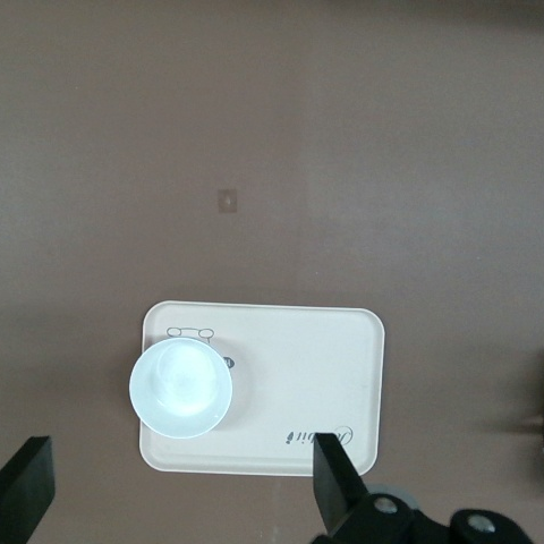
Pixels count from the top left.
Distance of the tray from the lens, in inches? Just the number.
22.3

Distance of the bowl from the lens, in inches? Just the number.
21.6

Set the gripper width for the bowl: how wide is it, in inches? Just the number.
4.8

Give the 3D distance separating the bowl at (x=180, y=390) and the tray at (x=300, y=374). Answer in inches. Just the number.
6.1

